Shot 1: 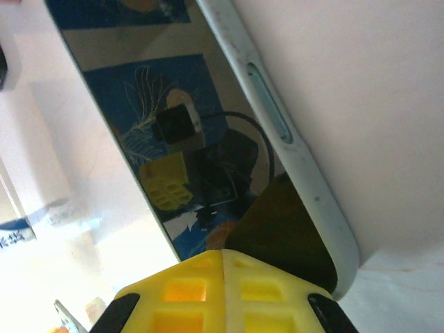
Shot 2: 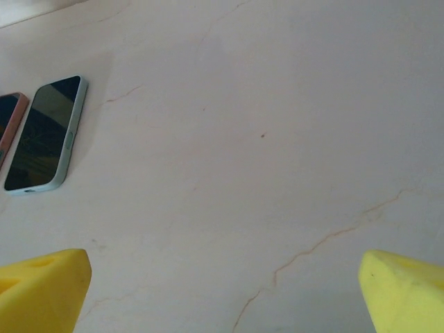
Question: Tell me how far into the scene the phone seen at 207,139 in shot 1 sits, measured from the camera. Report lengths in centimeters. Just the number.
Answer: 8.7

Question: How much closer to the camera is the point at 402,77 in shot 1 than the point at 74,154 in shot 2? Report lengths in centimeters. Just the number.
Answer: 24.1

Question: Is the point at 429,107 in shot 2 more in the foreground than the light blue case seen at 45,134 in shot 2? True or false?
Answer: True.

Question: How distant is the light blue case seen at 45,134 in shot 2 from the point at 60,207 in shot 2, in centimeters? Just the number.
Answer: 9.5

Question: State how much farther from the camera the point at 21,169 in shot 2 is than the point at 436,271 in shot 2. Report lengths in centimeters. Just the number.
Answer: 21.6

